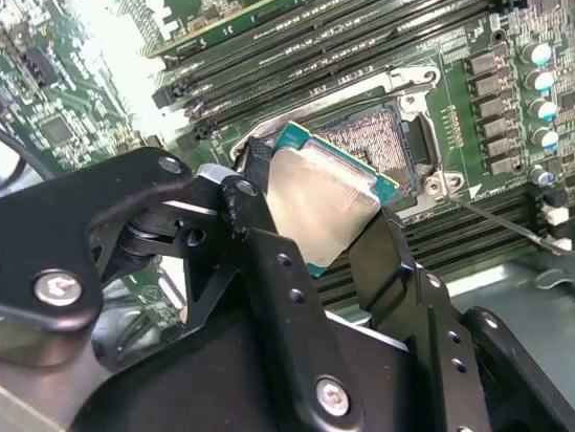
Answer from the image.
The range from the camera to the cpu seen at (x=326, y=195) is fourteen centimetres.
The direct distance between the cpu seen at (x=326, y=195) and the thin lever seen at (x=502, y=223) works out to twelve centimetres.
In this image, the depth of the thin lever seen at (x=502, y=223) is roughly twenty-two centimetres.
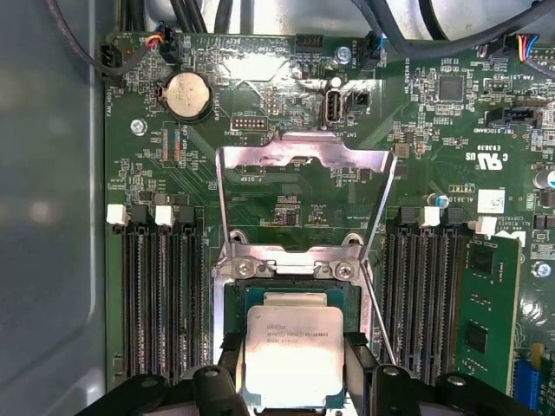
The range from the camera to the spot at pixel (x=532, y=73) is sixteen centimetres.
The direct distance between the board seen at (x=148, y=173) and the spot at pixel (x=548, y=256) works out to twenty centimetres.
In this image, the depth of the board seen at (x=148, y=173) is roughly sixteen centimetres.
